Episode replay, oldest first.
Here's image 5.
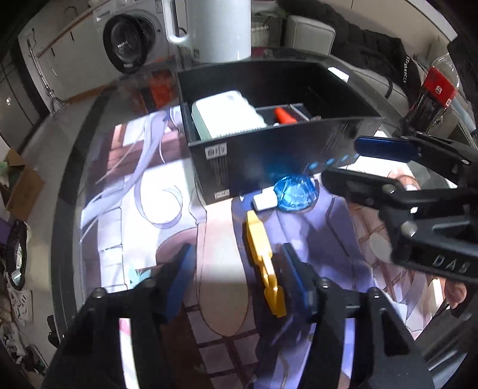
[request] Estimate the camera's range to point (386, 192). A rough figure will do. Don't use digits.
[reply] Seventy millimetres.
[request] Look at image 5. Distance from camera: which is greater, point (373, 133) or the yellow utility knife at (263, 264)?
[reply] Point (373, 133).
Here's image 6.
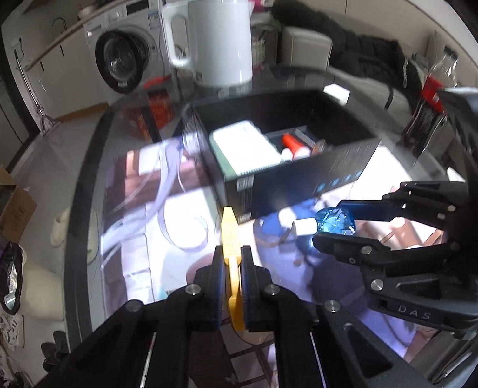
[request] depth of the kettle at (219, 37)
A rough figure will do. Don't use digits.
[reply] Three hundred two millimetres.
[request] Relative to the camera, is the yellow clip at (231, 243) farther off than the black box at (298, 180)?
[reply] Nope.
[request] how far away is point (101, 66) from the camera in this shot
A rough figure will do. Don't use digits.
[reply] Eight hundred thirty-nine millimetres.
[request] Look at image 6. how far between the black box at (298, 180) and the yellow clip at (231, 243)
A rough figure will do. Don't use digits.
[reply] Seventy-nine millimetres.
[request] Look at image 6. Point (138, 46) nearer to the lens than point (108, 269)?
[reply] Nope.
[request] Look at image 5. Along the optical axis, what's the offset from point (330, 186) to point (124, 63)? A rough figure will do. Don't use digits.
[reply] Six hundred eighty-five millimetres.
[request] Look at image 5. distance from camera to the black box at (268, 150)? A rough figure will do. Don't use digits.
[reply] One hundred nineteen millimetres.
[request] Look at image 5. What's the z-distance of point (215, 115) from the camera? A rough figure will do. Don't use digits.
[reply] One hundred forty-six millimetres.
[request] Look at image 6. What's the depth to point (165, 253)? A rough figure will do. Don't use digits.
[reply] One hundred seventy-one millimetres.
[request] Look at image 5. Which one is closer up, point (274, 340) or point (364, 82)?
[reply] Point (274, 340).
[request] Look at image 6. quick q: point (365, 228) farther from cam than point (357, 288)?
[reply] Yep.
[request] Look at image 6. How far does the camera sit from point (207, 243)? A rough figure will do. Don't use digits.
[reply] One hundred seventy-eight millimetres.
